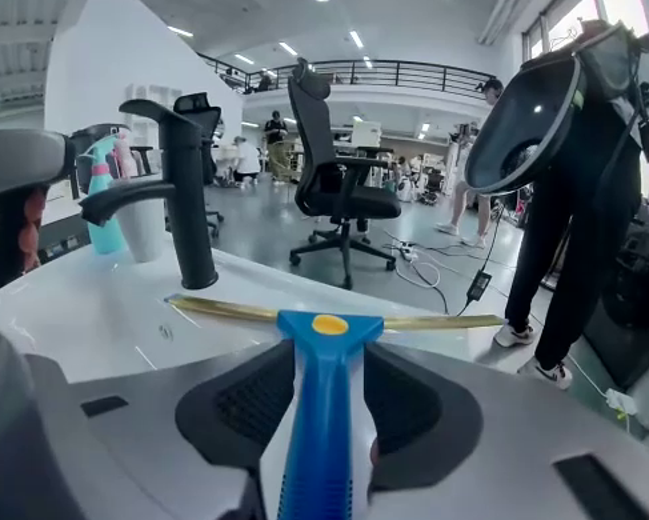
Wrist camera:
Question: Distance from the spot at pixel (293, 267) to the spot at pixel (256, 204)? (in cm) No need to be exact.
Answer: about 172 cm

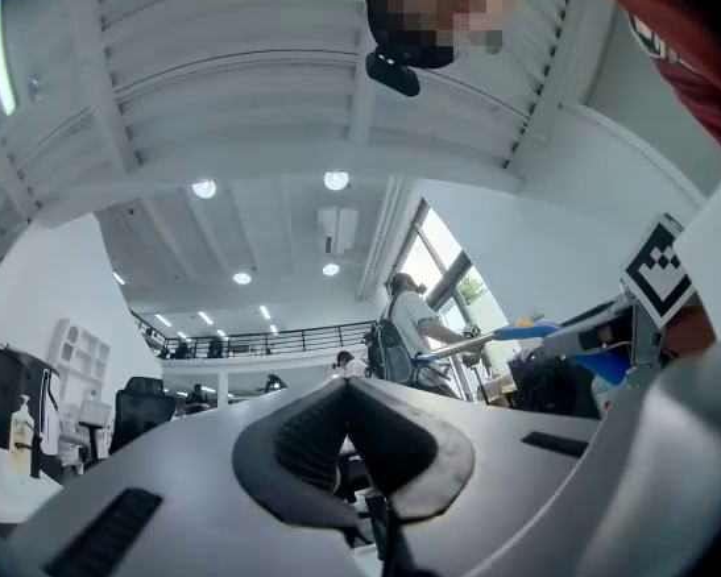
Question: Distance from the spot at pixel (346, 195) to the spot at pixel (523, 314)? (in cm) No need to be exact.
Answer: about 475 cm

